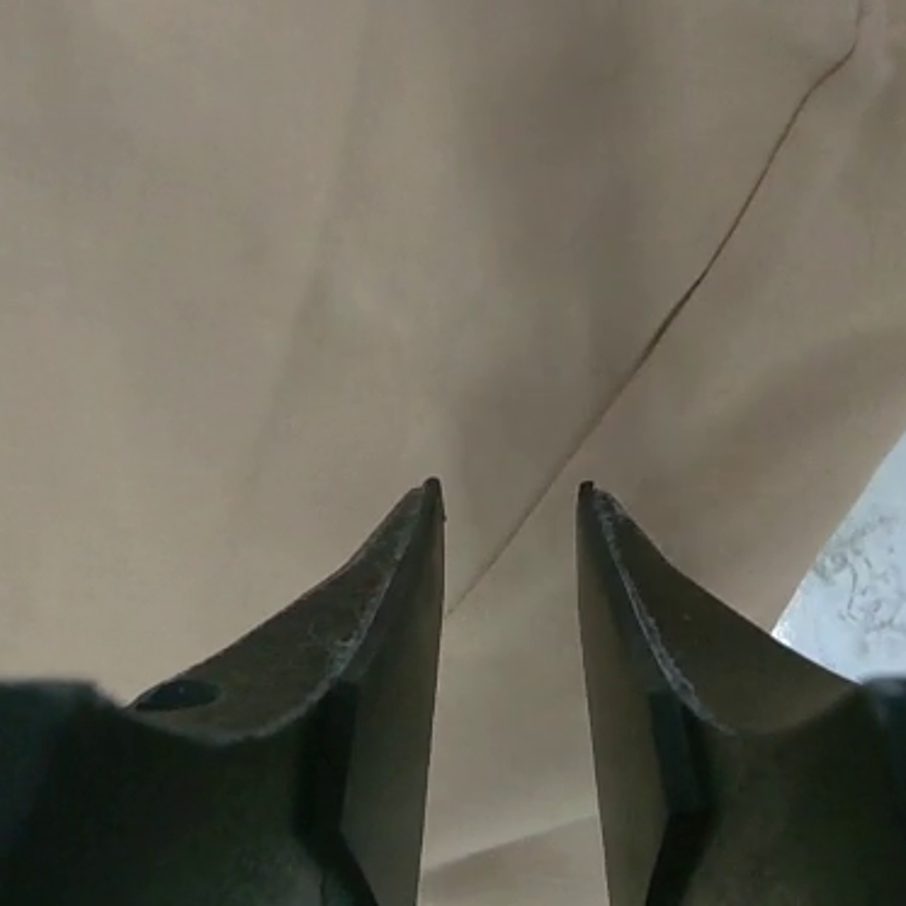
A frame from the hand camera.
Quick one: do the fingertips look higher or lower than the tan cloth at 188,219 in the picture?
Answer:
In the picture, the fingertips appear lower than the tan cloth at 188,219.
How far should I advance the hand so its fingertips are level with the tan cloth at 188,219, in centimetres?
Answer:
4 centimetres along the approach axis.
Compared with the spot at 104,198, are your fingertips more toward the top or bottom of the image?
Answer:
The fingertips are nearer the bottom of the image than the spot at 104,198.
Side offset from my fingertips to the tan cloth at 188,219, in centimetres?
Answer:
Close to 5 centimetres left.
